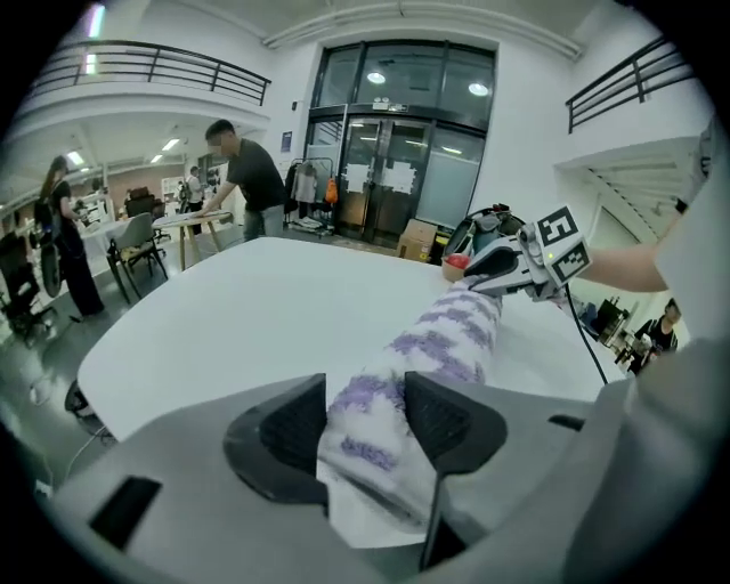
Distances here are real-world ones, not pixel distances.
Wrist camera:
The spot at <390, 143> and the spot at <346, 327> are 5.92 m apart.
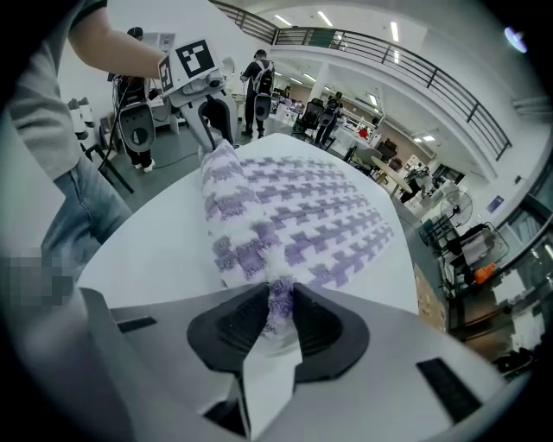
The spot at <284, 292> and the spot at <210, 287> are 0.09 m apart.
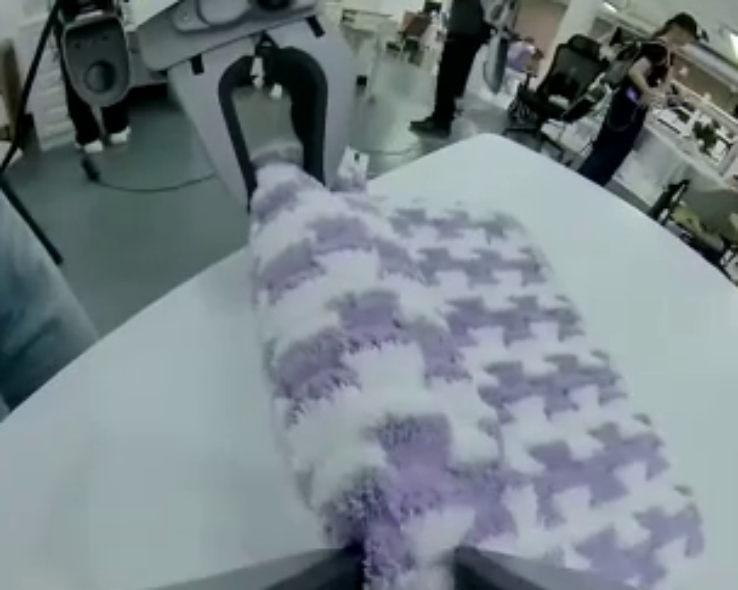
The spot at <559, 496> and the spot at <168, 481> are 0.26 m apart.
